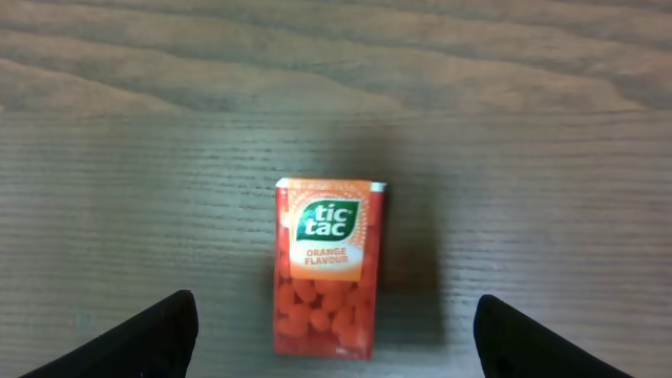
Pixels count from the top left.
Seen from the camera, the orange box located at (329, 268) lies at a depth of 11.7 centimetres.
